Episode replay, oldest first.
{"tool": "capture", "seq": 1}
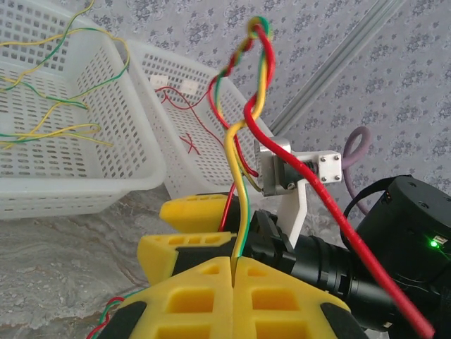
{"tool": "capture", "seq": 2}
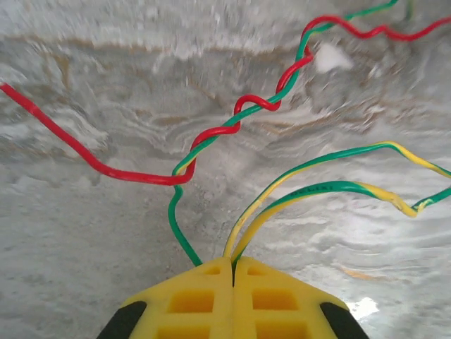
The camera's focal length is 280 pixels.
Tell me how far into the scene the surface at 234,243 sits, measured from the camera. It's roughly 12.4 centimeters from the lens.
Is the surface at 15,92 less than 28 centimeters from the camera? Yes.
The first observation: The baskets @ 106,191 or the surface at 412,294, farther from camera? The baskets @ 106,191 is deeper.
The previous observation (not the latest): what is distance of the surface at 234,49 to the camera 62.9 centimeters or so.
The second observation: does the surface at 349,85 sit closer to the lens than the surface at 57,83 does No.
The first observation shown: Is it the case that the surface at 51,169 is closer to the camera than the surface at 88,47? Yes.
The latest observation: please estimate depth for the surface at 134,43 Looks like 13.1 centimeters.
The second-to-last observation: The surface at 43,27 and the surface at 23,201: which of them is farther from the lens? I'd go with the surface at 43,27.
